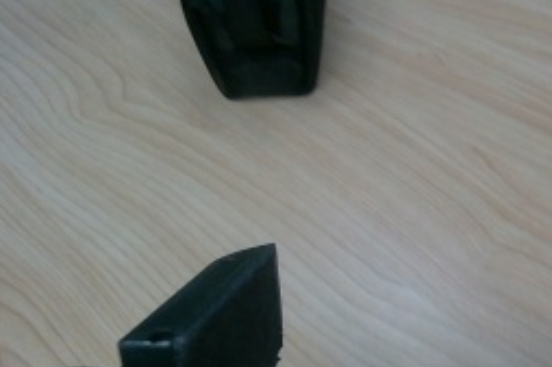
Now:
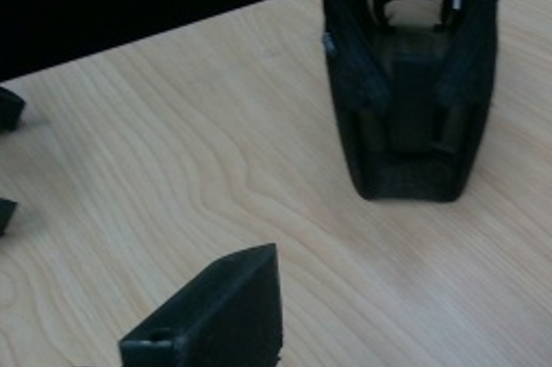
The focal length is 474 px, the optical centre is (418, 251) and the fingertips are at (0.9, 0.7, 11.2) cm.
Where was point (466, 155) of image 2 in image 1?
[308, 49]
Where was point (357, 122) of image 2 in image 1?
[201, 20]
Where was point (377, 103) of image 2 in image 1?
[215, 1]
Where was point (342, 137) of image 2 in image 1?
[197, 42]
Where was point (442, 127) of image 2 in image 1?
[278, 21]
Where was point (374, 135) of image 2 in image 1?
[220, 33]
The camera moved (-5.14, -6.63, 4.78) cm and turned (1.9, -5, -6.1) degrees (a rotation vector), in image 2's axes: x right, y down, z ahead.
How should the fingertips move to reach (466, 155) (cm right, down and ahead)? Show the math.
Same point in image 1: (308, 49)
Lens distortion: small
Without the rotation = (308, 49) rotated by (-1.9, 5, 6.1) degrees = (372, 62)
Disparity in x = 372 - 466 = -94 px
Pixels from centre = 372 - 418 = -46 px
Depth = (focal length * move right - pixels from centre * move ahead) / disparity = (474 * (-5.14) - (-46) * 4.78) / (-94) = (-2436.36 - (-219.88)) / (-94) = -2216.48 / (-94) = 23.6 cm
Right of the camera = (x - centre x) * depth / focal length = (466 - 418) * 23.6 / 474 = 2.4 cm
Down from the camera = (y - centre y) * depth / focal length = (155 - 251) * 23.6 / 474 = -4.8 cm
Offset = (right, down, depth) - fingertips = (2.4, -4.8, 23.6) - (0.9, 0.7, 11.2) = (1.5, -5.5, 12.4) cm
Between the fingers? no
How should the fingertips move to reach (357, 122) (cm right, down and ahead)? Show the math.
Same point in image 1: (201, 20)
Lens distortion: small
Without the rotation = (201, 20) rotated by (-1.9, 5, 6.1) degrees = (275, 28)
Disparity in y = 28 - 122 = -94 px
Pixels from centre = 28 - 251 = -223 px
Depth = (focal length * move down - pixels from centre * move ahead) / disparity = (474 * (-6.63) - (-223) * 4.78) / (-94) = (-3142.62 - (-1065.94)) / (-94) = -2076.68 / (-94) = 22.1 cm
Right of the camera = (x - centre x) * depth / focal length = (357 - 418) * 22.1 / 474 = -2.8 cm
Down from the camera = (y - centre y) * depth / focal length = (122 - 251) * 22.1 / 474 = -6.0 cm
Offset = (right, down, depth) - fingertips = (-2.8, -6.0, 22.1) - (0.9, 0.7, 11.2) = (-3.7, -6.7, 10.9) cm
Between the fingers? no
